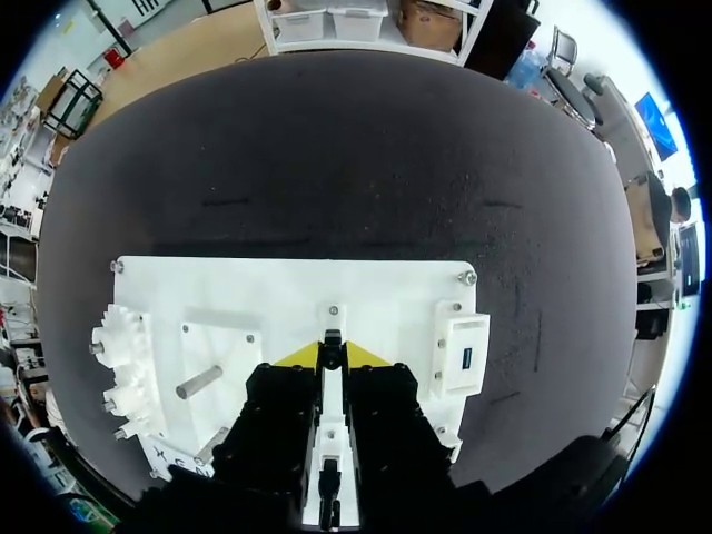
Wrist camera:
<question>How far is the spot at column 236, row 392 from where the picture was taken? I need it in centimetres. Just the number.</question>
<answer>12.3</answer>
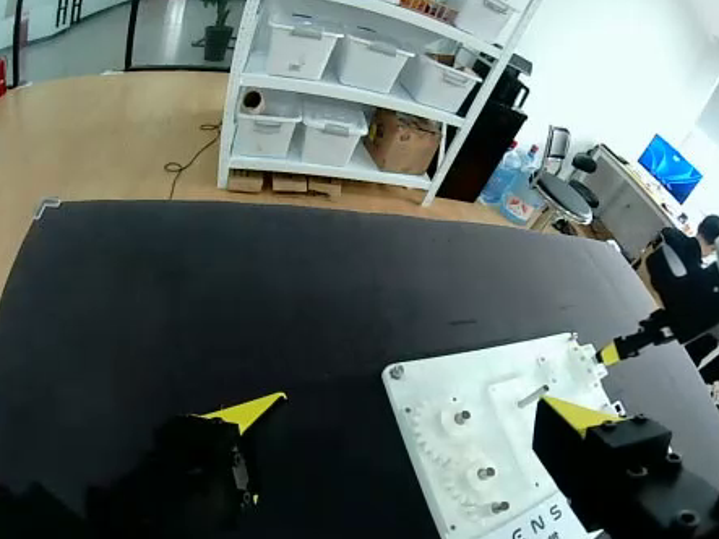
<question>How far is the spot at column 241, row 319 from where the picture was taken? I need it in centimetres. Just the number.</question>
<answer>29.3</answer>
